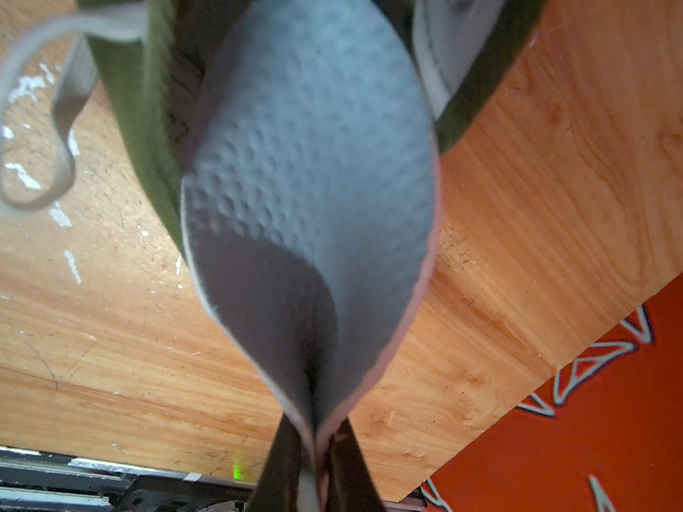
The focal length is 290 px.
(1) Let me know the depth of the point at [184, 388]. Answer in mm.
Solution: ~197 mm
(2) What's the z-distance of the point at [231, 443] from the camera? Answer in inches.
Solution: ~9.5 in
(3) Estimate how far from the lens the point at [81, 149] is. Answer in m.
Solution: ~0.114 m
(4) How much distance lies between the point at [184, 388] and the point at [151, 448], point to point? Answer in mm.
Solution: ~69 mm
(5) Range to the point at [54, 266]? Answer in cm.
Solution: ~13.3 cm
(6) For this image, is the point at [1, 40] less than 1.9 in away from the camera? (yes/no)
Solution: No
